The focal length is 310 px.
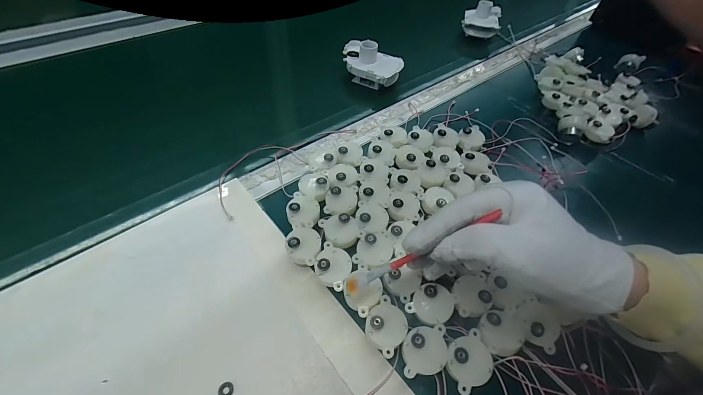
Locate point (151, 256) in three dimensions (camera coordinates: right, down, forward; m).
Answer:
(-0.185, 0.055, 0.286)

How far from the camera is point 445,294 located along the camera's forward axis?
25.2 cm

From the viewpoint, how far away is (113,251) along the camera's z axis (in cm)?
28.7

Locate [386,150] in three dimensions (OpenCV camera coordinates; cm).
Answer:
(4.0, -5.5, 35.9)

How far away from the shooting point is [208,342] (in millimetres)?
247

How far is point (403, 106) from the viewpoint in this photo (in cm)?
45.4

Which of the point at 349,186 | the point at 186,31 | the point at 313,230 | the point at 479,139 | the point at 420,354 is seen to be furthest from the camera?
the point at 186,31

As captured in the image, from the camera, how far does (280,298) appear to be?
27.2 centimetres

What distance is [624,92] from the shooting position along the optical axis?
454mm

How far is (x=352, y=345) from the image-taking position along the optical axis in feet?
0.822

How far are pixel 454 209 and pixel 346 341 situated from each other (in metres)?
0.140

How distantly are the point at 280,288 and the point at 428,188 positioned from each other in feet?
0.590

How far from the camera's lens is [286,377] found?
0.234 m

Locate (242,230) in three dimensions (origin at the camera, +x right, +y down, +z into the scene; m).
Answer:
(-0.109, 0.033, 0.310)

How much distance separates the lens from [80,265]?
0.277 meters

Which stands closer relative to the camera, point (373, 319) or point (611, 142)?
point (373, 319)

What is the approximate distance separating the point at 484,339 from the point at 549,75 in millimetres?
444

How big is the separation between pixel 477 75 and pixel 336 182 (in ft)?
1.157

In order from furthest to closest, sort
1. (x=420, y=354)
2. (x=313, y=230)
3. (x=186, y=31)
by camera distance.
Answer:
1. (x=186, y=31)
2. (x=313, y=230)
3. (x=420, y=354)

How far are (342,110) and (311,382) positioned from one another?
0.971 meters

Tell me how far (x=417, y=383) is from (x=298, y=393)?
0.294ft

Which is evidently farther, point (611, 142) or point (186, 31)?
point (186, 31)

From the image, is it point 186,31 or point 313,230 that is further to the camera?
point 186,31
